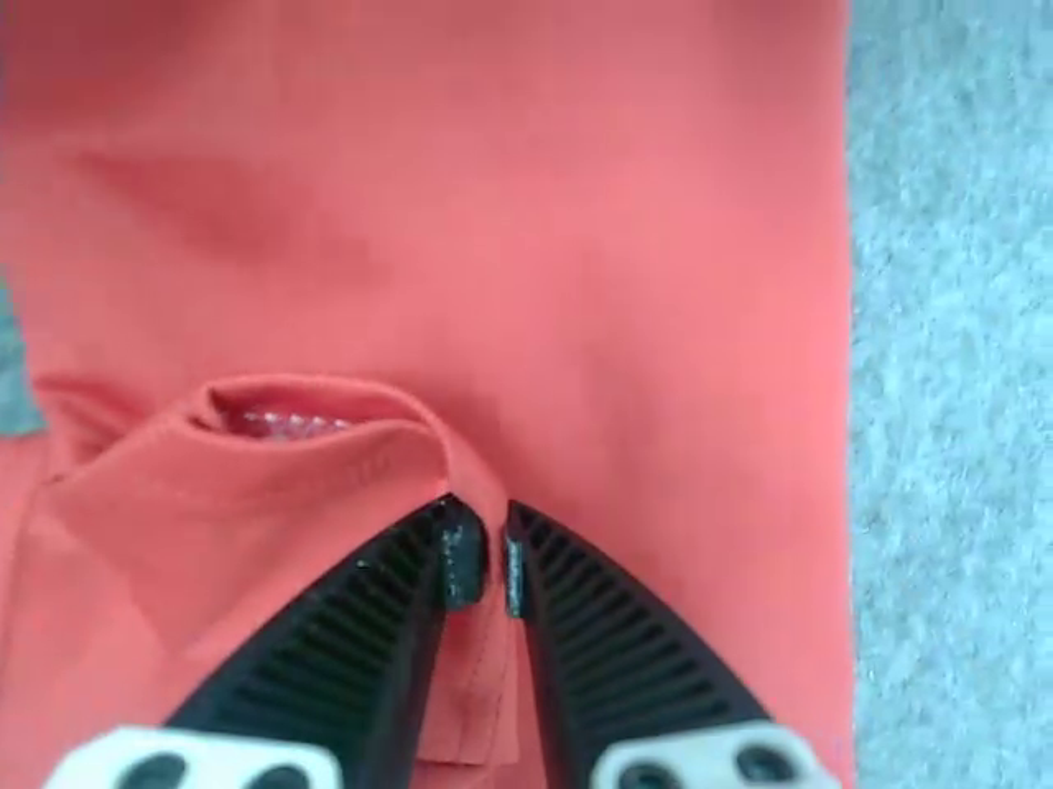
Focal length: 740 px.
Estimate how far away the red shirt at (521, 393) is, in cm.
14.6
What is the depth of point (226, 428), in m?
0.13
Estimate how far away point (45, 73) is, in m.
0.12
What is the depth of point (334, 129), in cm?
12.9
